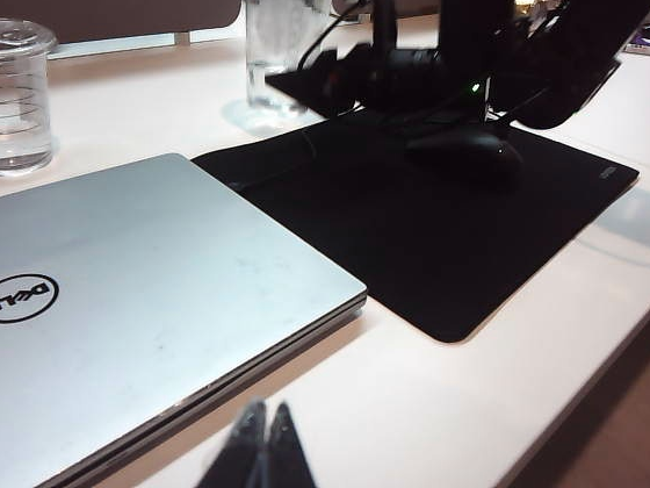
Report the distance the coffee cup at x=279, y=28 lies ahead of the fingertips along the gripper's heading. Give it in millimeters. Around 440 mm forward.
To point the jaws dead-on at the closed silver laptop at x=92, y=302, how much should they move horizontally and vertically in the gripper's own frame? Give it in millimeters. Move the gripper 118 mm left and 106 mm down.
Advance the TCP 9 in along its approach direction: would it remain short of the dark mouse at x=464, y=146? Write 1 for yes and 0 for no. 1
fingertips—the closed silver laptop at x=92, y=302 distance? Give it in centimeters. Looks like 22.8 cm.
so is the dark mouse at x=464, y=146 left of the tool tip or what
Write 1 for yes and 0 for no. 0
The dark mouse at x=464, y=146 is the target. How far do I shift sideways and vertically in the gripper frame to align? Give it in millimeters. To center the dark mouse at x=464, y=146 on the tool axis, the gripper moves 141 mm right and 110 mm down.
